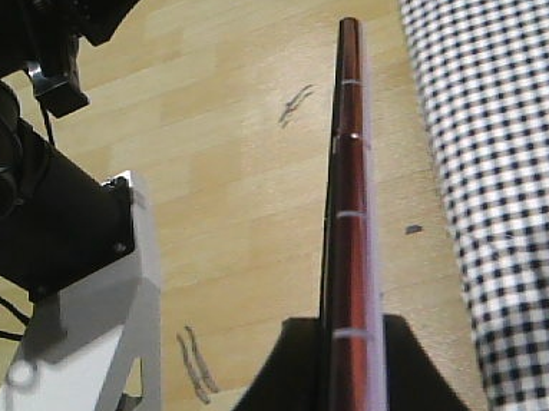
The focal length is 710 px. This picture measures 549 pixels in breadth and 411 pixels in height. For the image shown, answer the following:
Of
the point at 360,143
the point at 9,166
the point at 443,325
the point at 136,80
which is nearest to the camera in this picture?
the point at 360,143

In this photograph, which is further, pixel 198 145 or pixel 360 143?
pixel 198 145

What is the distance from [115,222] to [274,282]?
0.713m

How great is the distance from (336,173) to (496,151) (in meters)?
0.690

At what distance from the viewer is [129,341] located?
54.9 centimetres

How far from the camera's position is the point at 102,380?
1.708 feet

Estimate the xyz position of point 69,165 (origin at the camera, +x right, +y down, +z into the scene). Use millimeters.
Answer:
(-145, -29, 525)

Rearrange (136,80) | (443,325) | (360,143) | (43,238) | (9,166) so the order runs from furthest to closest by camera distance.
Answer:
(136,80) → (443,325) → (43,238) → (9,166) → (360,143)

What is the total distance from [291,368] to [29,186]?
16.39 inches

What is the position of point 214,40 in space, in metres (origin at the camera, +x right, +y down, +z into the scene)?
(-0.163, -0.454, 1.972)

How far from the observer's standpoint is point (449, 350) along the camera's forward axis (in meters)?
1.057

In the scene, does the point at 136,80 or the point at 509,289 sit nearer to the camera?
the point at 509,289

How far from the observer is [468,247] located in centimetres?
60.6

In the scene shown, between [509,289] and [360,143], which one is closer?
[360,143]

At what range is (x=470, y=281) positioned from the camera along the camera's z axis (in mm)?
596

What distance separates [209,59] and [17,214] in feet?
4.901

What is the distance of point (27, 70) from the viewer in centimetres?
38.8

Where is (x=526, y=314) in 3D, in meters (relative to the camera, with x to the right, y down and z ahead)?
(0.204, 0.089, 0.562)

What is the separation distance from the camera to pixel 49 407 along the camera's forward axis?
1.707ft

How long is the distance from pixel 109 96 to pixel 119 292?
5.107 ft

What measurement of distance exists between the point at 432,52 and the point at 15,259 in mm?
592

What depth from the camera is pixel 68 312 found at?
22.06 inches

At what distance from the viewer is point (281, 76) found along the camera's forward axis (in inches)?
69.78
